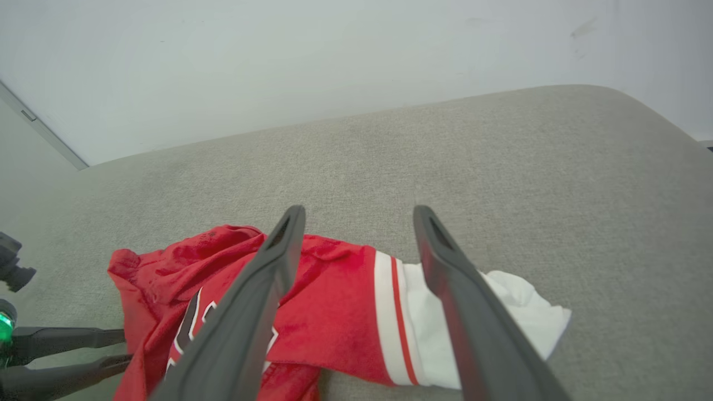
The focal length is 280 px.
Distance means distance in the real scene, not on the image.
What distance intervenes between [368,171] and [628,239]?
240mm

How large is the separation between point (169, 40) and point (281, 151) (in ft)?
1.447

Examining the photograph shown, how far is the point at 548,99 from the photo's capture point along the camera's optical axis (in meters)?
0.374

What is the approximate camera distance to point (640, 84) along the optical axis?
0.544 meters

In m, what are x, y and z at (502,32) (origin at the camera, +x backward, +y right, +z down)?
(-0.511, 0.286, -0.318)

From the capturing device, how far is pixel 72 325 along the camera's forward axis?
259 mm

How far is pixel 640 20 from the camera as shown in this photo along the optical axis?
466 millimetres

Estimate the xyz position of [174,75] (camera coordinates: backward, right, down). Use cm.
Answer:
(-63.3, -42.6, -28.9)

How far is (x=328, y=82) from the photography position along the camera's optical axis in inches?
24.09

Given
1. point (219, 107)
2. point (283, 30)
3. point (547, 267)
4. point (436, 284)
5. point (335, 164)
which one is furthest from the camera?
point (219, 107)

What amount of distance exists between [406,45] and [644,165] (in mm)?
441

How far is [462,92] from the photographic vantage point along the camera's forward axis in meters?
0.597

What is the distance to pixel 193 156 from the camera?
0.468 metres

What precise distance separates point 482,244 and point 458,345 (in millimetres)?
176

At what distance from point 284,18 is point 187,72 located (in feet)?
0.905

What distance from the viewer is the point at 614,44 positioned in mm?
501

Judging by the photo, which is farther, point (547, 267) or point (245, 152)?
point (245, 152)

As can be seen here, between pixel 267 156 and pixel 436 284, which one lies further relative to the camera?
pixel 267 156

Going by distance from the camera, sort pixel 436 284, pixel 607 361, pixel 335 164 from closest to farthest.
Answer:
1. pixel 436 284
2. pixel 607 361
3. pixel 335 164

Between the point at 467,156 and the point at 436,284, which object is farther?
the point at 467,156

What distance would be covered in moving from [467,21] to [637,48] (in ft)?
1.139

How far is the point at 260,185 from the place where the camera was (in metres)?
0.346

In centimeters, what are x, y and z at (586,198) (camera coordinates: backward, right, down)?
(-23.8, 21.0, 0.1)
